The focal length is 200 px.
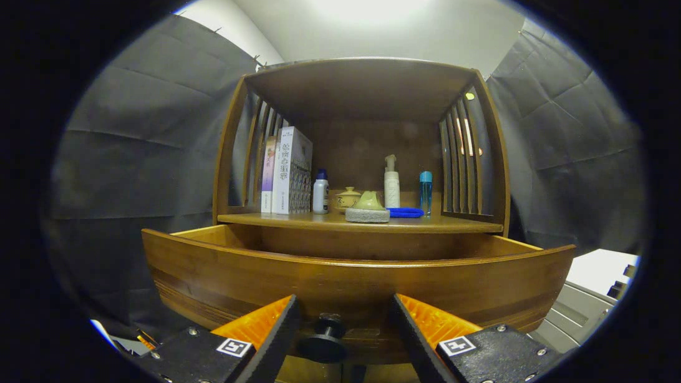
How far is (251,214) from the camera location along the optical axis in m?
0.435

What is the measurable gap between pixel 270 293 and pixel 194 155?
1.009 metres

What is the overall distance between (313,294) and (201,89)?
4.141 feet

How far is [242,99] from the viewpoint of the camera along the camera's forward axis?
1.310 ft

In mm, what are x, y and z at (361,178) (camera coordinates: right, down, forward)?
(69, -50, 676)

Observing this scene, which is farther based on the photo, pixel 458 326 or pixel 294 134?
pixel 294 134

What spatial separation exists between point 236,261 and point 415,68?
1.695 ft

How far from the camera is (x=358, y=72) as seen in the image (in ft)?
1.326

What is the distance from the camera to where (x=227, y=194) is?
383 mm

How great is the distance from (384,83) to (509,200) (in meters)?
0.421

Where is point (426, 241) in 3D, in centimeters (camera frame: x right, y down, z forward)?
(18.5, 12.0, 39.9)

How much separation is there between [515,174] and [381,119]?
805 mm

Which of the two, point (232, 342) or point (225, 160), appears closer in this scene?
point (232, 342)

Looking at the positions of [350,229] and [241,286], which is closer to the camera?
[241,286]

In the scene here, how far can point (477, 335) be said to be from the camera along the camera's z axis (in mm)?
53

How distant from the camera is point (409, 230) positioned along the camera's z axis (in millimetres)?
295

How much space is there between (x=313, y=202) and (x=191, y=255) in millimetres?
406

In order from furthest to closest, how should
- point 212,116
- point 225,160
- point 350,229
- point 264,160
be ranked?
point 212,116, point 264,160, point 225,160, point 350,229

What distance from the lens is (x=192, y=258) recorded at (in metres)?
0.150

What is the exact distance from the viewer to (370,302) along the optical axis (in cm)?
13.1

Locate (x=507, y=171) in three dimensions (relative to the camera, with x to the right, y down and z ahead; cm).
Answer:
(30.4, -5.4, 28.1)

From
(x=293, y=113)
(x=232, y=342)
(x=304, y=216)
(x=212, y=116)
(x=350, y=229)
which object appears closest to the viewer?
(x=232, y=342)

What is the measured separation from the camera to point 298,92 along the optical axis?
1.624 feet
